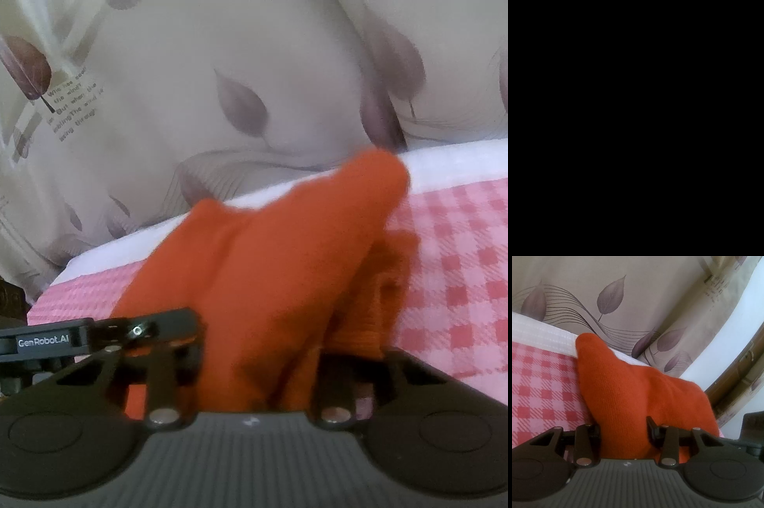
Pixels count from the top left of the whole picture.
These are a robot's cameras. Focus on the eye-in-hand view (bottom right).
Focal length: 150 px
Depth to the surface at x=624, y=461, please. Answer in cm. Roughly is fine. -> Roughly 6 cm from the viewpoint.
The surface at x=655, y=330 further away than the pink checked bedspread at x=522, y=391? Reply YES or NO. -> YES
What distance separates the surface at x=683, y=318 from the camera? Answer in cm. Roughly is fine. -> I'd say 33 cm.
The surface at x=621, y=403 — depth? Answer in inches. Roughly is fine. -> 5 in, roughly.
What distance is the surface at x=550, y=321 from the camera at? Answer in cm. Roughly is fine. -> Around 24 cm.
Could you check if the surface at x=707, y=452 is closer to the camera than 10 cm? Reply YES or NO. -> YES
